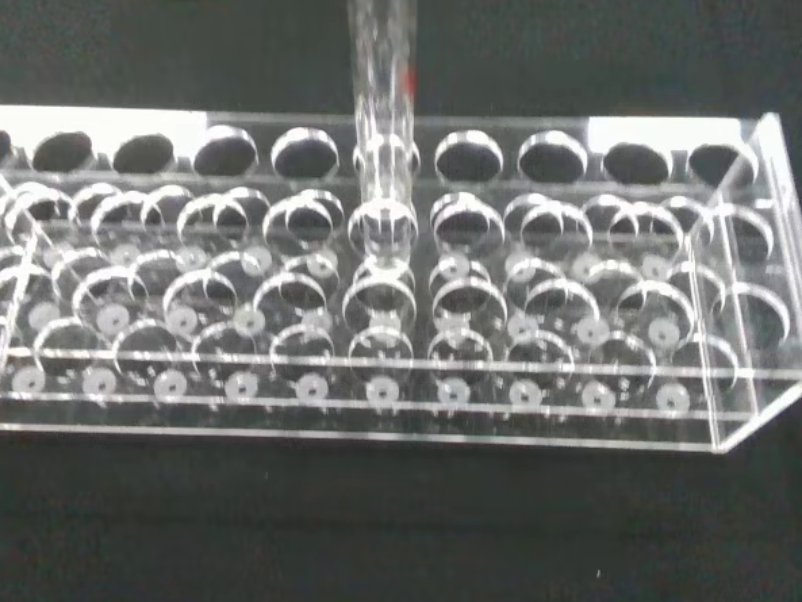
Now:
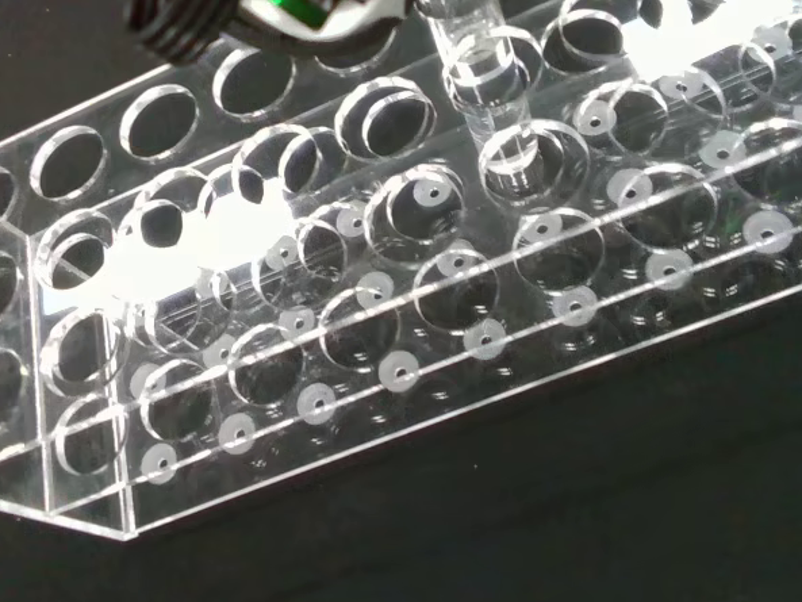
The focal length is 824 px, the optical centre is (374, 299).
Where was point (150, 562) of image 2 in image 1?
out of view
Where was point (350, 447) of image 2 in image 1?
[184, 426]
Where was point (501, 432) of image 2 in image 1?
[295, 459]
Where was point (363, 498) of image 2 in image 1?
[177, 469]
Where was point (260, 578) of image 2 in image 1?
[75, 498]
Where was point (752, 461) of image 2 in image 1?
[449, 543]
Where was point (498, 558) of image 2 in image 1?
[255, 546]
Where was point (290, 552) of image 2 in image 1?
[105, 488]
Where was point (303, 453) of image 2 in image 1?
[144, 417]
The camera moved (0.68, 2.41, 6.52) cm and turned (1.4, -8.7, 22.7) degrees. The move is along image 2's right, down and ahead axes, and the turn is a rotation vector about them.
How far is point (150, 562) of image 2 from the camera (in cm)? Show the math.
In image 1: out of view, so can't triangulate
Estimated depth ≈ 22.3 cm
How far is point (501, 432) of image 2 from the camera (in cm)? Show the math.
In image 1: (295, 459)
Lens distortion: small
Corrected for the turn = (295, 459) rotated by (-1.4, 8.7, -22.7) degrees = (489, 474)
Parallax in y = 474 - 432 = 42 px
Pixels from centre = 474 - 299 = 175 px
Depth = (focal length × move down - pixels from centre × move ahead) / parallax = (824 × 2.41 - 175 × 6.52) / 42 = (1985.84 - 1141) / 42 = 844.84 / 42 = 20.1 cm
